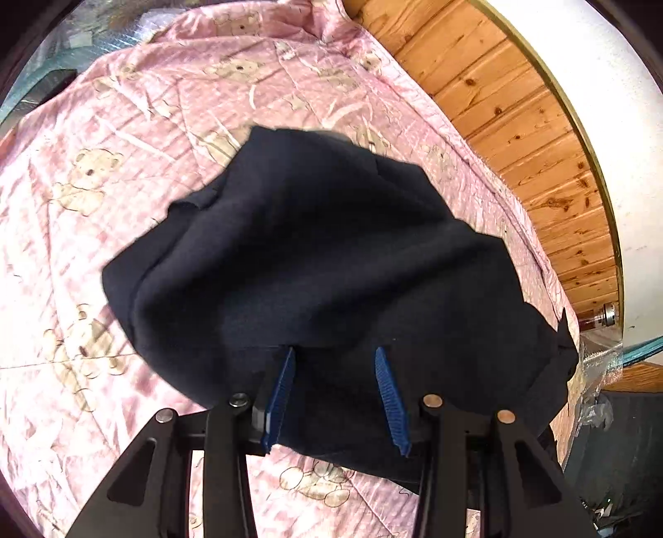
I want to know how far the surface at (393,379) is from the camera. (Unit: mm) A rough figure will do. Roughly 86 millimeters from the viewpoint.
I want to know how far the dark navy cloth garment at (315,257) is from the camera. (Unit: mm) A rough figure will do. Roughly 136 millimeters from the viewpoint.
I want to know how far the surface at (424,78) is from the camera. (Unit: mm) A rough figure will do. Roughly 282 millimeters from the viewpoint.
I want to know how far the surface at (186,426) is from the camera. (Unit: mm) A rough figure will do. Roughly 63 millimeters from the viewpoint.
I want to know how far the surface at (408,241) is from the camera. (Unit: mm) A rough figure will do. Roughly 153 millimeters from the viewpoint.
I want to know how far the surface at (135,218) is from the camera. (Unit: mm) A rough figure will do. Roughly 122 millimeters from the viewpoint.
